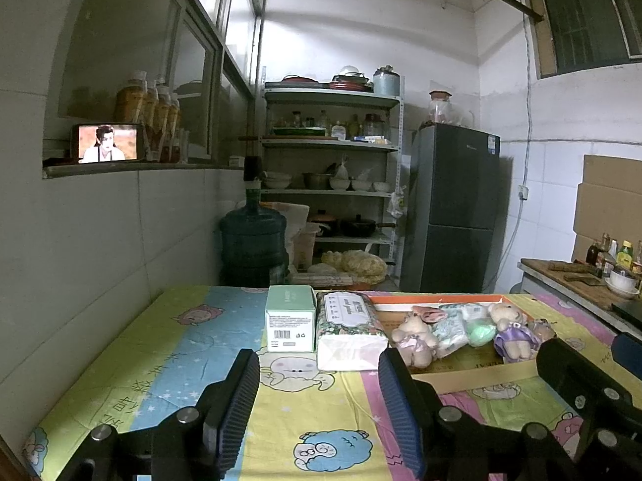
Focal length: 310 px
With pixel x increasing to the right, is the phone's x-coordinate minus the image centre's x positive or negative? -> negative
If the tissue pack should be pushed away from the phone, do the fingers go on its right or left side in the camera image? -> left
From which side should air be blown at the fridge seen at <453, 208> to move it toward the photo's middle, right or left? -> right
